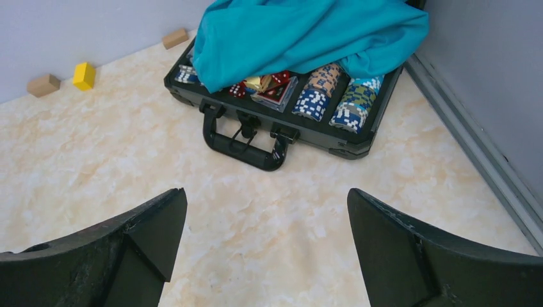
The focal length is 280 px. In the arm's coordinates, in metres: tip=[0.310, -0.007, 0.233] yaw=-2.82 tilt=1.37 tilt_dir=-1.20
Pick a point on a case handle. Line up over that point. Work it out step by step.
Case handle: at (264, 160)
Going straight down, the gripper lands at: (306, 256)
Gap right in the picture ≈ -0.047 m
Gap up in the picture ≈ 0.123 m
Picture right, in the arm's axes = (cos(yaw), sin(yaw)) = (cos(-2.82), sin(-2.82)) = (-0.949, -0.316)
Picture up, in the arm's axes = (-sin(yaw), cos(yaw)) = (0.316, -0.949)
Move = gap right * picture right + gap up * picture up = -0.047 * (-0.949, -0.316) + 0.123 * (0.316, -0.949) = (0.083, -0.102) m
Goal = tip + move = (0.310, -0.007) + (0.083, -0.102) = (0.393, -0.109) m
Distance to move = sqrt(0.083^2 + (-0.102)^2) = 0.132 m
Lined up already (within 0.02 m)? 0.132 >= 0.02, so no
